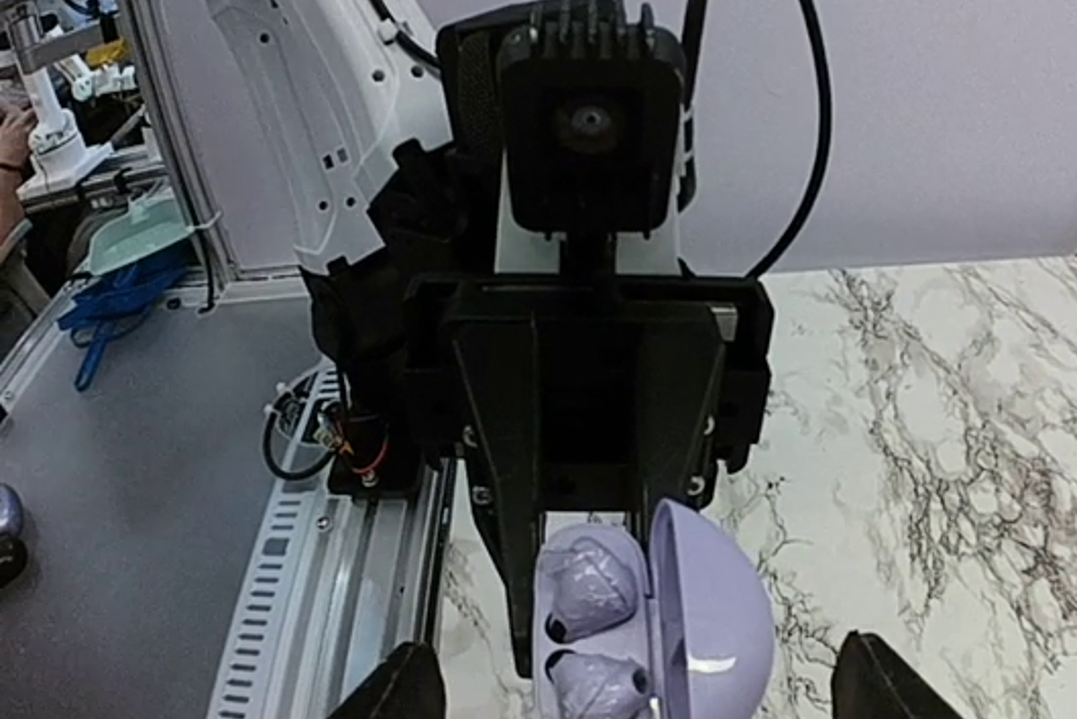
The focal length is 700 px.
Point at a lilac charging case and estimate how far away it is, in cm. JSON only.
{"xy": [699, 632], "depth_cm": 10.0}
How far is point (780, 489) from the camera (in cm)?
45.7
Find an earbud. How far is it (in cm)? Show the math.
Pixel: (599, 591)
Opposite edges: (557, 587), (637, 603)
Size in pixels = √((637 − 557)² + (603 − 587)²) = 82 px
Physical size ≈ 1.4 cm
Distance from the camera = focal length × physical size ÷ size in pixels = 700 × 1.4 ÷ 82 = 12.0 cm
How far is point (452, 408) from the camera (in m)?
0.191
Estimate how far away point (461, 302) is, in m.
0.174
